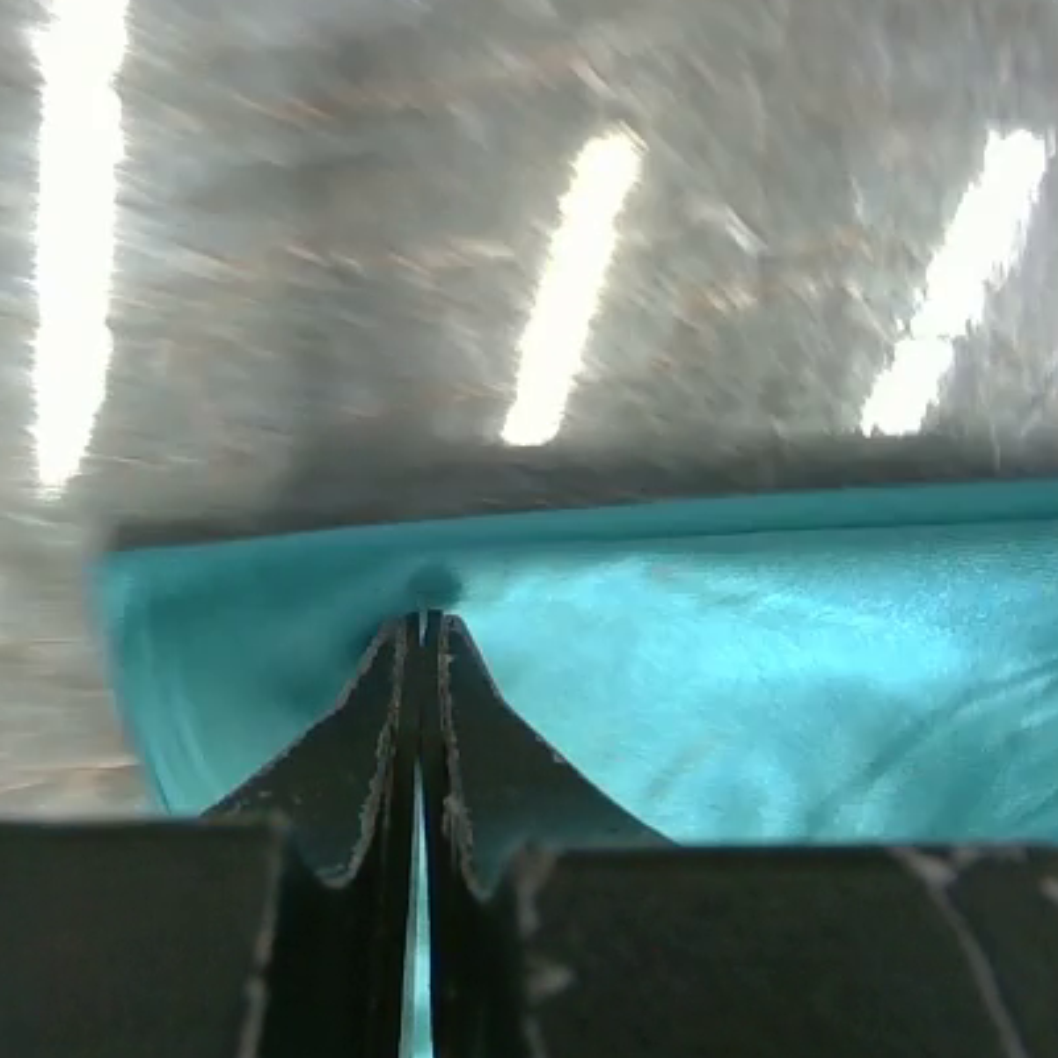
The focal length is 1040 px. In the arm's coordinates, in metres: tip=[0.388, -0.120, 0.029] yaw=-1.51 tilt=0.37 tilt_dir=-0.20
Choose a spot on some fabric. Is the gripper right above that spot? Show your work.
Fabric: pixel (1003, 660)
Where the gripper would land: (413, 578)
Gap right in the picture ≈ 0.106 m
Gap up in the picture ≈ -0.025 m
Picture right, in the arm's axes = (cos(yaw), sin(yaw)) = (cos(-1.51), sin(-1.51)) = (0.061, -0.998)
Picture up, in the arm's axes = (-sin(yaw), cos(yaw)) = (0.998, 0.061)
Move = gap right · picture right + gap up · picture up = 0.106 · (0.061, -0.998) + (-0.025) · (0.998, 0.061) = (-0.018, -0.107) m
New position = tip + move = (0.388, -0.120) + (-0.018, -0.107) = (0.370, -0.227) m
Distance to move = √((-0.018)² + (-0.107)²) = 0.109 m
Lined up (within 0.02 m)? 0.109 ≥ 0.02, so no
